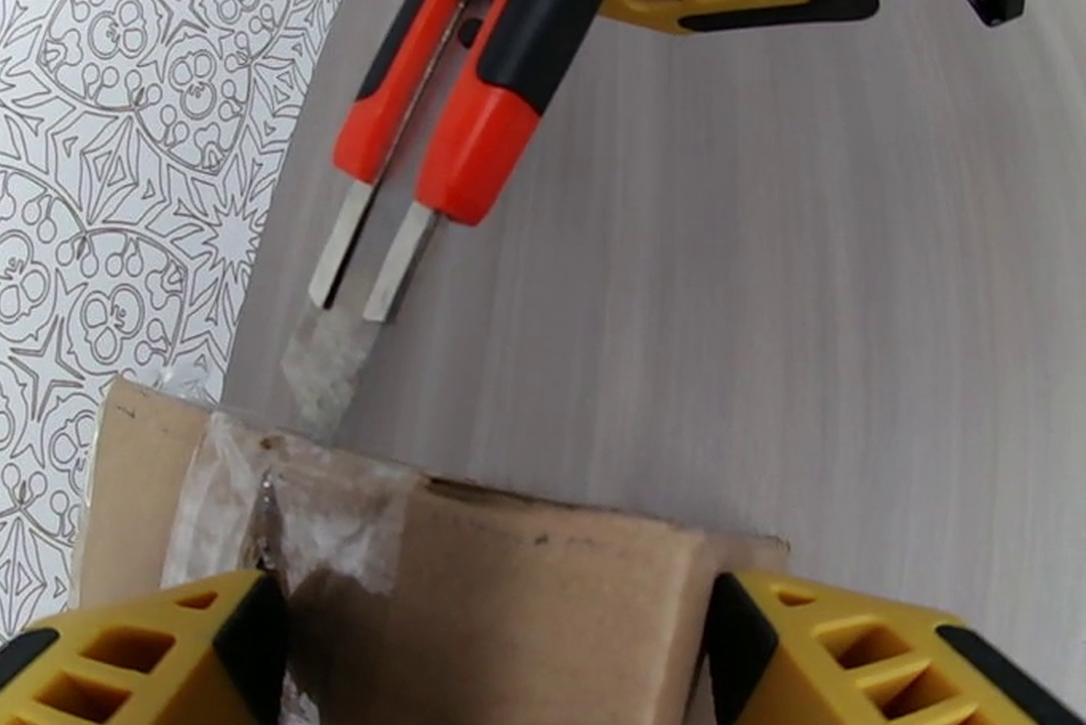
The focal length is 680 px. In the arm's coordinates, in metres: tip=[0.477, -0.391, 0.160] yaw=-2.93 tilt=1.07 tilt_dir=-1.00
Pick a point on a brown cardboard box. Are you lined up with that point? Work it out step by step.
Brown cardboard box: at (518, 657)
Spot straight below the gripper: (503, 617)
Gap right in the picture ~ 0.009 m
Gap up in the picture ~ -0.005 m
Picture right, in the arm's axes = (cos(yaw), sin(yaw)) = (cos(-2.93), sin(-2.93)) = (-0.978, -0.210)
Picture up, in the arm's axes = (-sin(yaw), cos(yaw)) = (0.210, -0.978)
Move = gap right * picture right + gap up * picture up = 0.009 * (-0.978, -0.210) + (-0.005) * (0.210, -0.978) = (-0.010, 0.003) m
Goal = tip + move = (0.477, -0.391) + (-0.010, 0.003) = (0.467, -0.388) m
Distance to move = sqrt((-0.010)**2 + 0.003**2) = 0.010 m
Lined up (within 0.02 m)? 0.010 < 0.02, so yes
